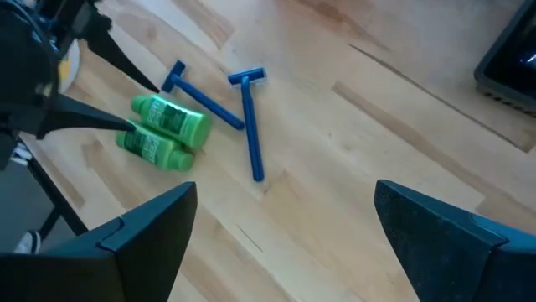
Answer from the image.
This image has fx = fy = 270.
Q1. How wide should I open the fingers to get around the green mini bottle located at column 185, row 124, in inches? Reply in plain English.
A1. The green mini bottle located at column 185, row 124 is roughly 1.3 in across.

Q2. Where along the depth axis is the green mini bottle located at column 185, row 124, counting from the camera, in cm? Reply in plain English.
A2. The green mini bottle located at column 185, row 124 lies at roughly 28.3 cm from the camera.

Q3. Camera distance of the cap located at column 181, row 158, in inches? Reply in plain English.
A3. The z-distance from the camera to the cap located at column 181, row 158 is 11.3 in.

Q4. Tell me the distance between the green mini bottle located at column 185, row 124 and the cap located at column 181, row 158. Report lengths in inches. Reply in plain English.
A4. The actual distance between the green mini bottle located at column 185, row 124 and the cap located at column 181, row 158 is close to 1.4 in.

